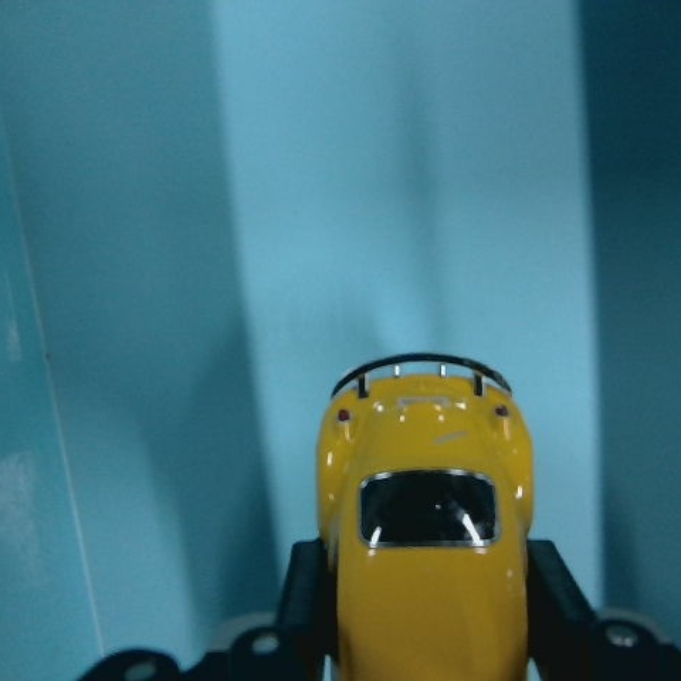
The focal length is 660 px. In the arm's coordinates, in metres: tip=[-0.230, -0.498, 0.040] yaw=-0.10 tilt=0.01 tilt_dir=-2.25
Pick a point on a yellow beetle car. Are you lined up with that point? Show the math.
Yellow beetle car: at (424, 475)
Where the gripper would land: (421, 578)
Error right in the picture ≈ 0.000 m
Error up in the picture ≈ 0.033 m
Picture right, in the arm's axes = (cos(yaw), sin(yaw)) = (cos(-0.10), sin(-0.10)) = (0.995, -0.100)
Picture up, in the arm's axes = (-sin(yaw), cos(yaw)) = (0.100, 0.995)
Move = error right * picture right + error up * picture up = 0.000 * (0.995, -0.100) + 0.033 * (0.100, 0.995) = (0.003, 0.033) m
New position = tip + move = (-0.230, -0.498) + (0.003, 0.033) = (-0.227, -0.465) m
Length of the move = sqrt(0.003^2 + 0.033^2) = 0.033 m
Lined up (within 0.02 m)? 0.033 >= 0.02, so no
